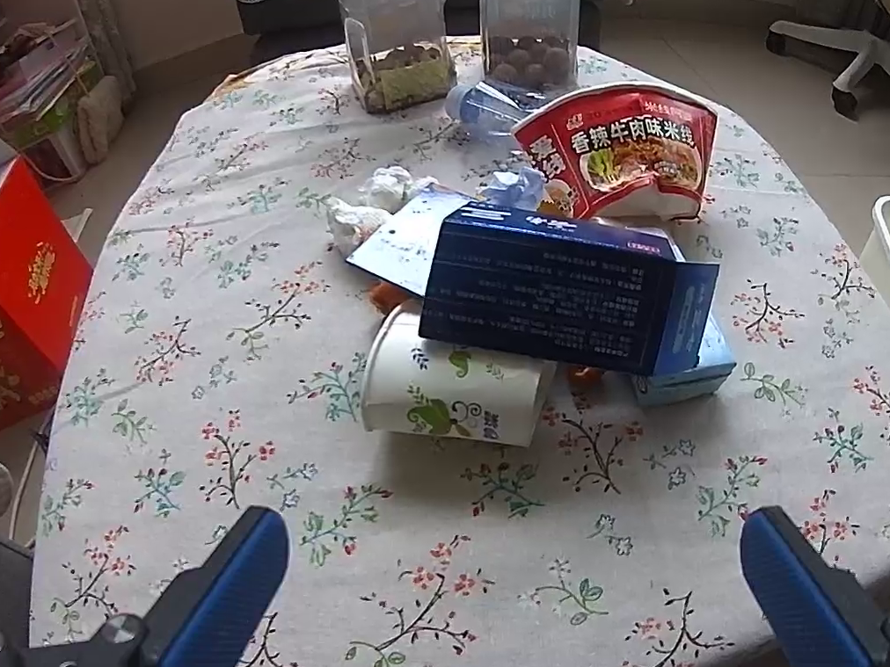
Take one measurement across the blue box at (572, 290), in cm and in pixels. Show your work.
True span ≈ 13.0 cm
Opposite edges: (432, 266), (708, 314)
Span in pixels = √((708 - 432)² + (314 - 266)²) = 280 px
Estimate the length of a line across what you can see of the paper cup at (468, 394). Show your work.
True span ≈ 8.4 cm
Opposite edges: (368, 358), (537, 419)
Span in pixels = √((537 - 368)² + (419 - 358)²) = 180 px
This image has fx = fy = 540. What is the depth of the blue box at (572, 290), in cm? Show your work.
Distance from the camera = focal length × true span / span in pixels = 540 × 13.0 / 280 = 25.1 cm
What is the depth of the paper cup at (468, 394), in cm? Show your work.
Distance from the camera = focal length × true span / span in pixels = 540 × 8.4 / 180 = 25.2 cm
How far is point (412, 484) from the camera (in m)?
0.268
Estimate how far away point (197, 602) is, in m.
0.074
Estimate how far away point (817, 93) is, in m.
1.055
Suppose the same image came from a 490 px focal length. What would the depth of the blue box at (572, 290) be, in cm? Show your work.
Distance from the camera = focal length × true span / span in pixels = 490 × 13.0 / 280 = 22.8 cm
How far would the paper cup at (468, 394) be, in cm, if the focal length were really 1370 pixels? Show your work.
Distance from the camera = focal length × true span / span in pixels = 1370 × 8.4 / 180 = 63.9 cm
